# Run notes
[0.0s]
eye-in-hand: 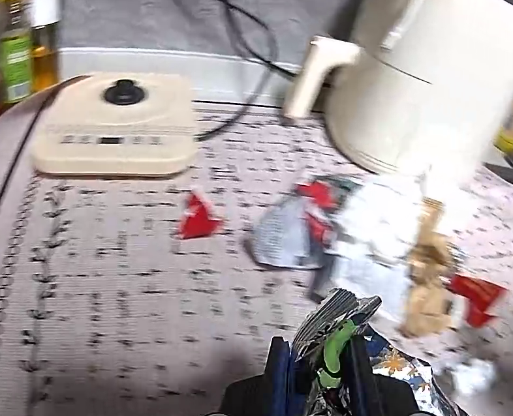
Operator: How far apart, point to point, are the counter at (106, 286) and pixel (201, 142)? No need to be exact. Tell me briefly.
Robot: Roughly 9 in in a straight line.
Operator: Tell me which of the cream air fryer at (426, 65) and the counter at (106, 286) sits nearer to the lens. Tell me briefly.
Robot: Should be the counter.
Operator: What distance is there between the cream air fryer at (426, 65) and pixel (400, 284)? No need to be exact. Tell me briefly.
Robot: approx 9 in
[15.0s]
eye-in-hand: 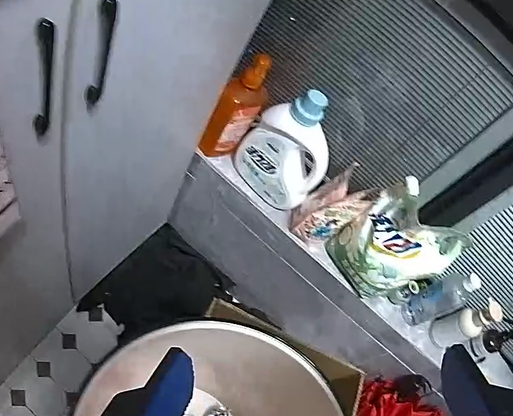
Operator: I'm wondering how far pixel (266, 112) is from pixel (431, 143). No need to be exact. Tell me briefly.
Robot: Best guess: 12 in.
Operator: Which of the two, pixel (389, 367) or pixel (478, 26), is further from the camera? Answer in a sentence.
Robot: I think pixel (389, 367).
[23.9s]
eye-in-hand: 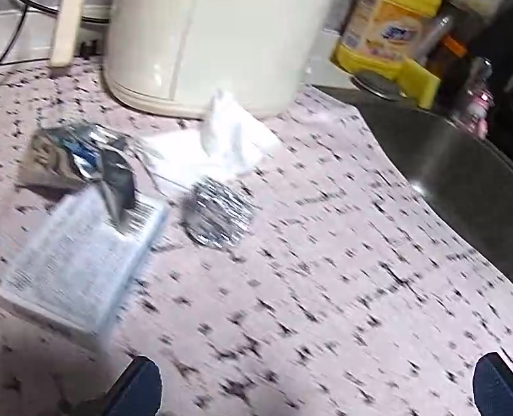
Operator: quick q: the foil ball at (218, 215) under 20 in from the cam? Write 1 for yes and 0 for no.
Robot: 1
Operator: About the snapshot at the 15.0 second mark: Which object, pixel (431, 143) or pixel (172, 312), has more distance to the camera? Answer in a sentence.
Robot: It's pixel (172, 312).
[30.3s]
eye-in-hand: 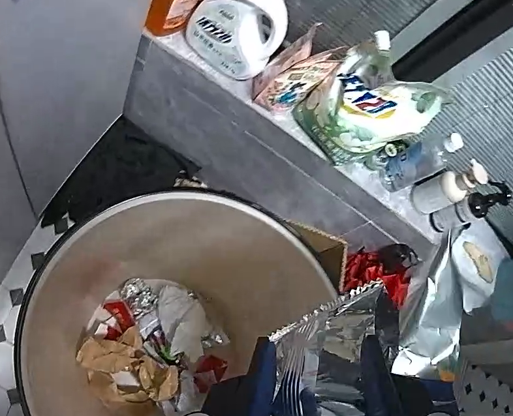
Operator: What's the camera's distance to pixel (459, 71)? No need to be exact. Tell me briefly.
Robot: Depth: 24 in.
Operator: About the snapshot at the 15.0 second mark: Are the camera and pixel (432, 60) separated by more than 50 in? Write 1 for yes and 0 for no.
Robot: 0
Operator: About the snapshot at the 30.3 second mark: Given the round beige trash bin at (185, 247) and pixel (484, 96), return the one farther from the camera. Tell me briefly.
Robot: Looks like pixel (484, 96).
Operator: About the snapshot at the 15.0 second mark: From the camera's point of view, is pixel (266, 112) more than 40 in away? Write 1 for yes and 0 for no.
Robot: 0
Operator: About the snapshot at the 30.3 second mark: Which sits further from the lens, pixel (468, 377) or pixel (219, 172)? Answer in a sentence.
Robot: Pixel (468, 377), it's more distant.
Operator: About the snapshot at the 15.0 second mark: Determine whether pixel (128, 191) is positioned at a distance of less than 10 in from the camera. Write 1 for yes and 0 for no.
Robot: 0
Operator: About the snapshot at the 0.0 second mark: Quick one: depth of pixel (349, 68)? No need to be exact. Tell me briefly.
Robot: About 18 in.
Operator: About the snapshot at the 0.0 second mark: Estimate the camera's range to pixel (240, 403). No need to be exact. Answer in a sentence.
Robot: The depth is 3 in.
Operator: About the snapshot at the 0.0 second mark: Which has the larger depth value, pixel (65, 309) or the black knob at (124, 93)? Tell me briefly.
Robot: Farther: the black knob at (124, 93)
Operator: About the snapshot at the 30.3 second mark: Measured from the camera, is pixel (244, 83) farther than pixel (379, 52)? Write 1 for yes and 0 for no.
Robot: 1
